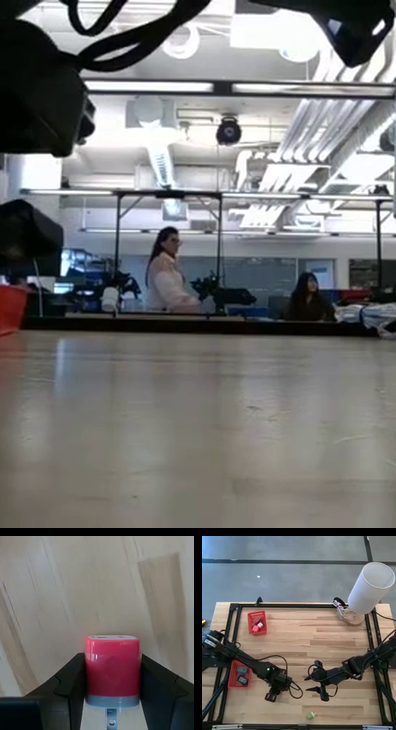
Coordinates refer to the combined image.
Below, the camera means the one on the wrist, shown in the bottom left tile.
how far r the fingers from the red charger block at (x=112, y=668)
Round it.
1 inch
